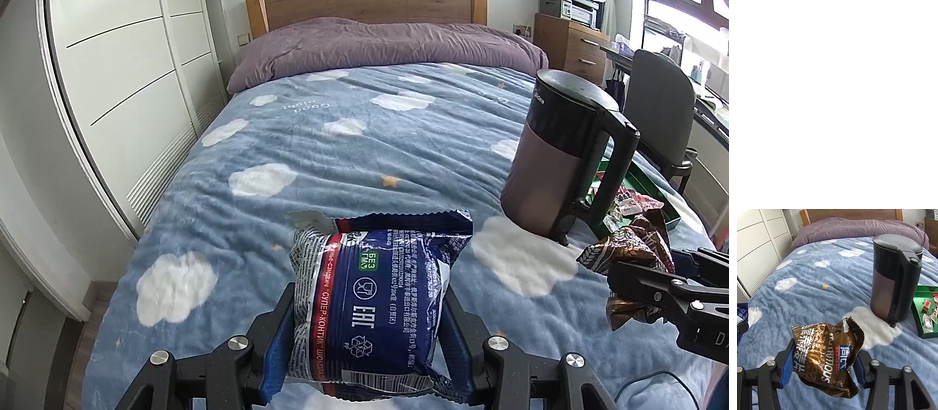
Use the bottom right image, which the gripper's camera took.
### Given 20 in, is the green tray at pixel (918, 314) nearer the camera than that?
yes

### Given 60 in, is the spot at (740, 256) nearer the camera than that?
yes

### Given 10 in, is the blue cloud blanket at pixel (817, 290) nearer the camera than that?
no

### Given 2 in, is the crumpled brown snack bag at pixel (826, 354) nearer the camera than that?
no

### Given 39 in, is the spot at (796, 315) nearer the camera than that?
yes

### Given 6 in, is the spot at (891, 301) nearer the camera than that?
no

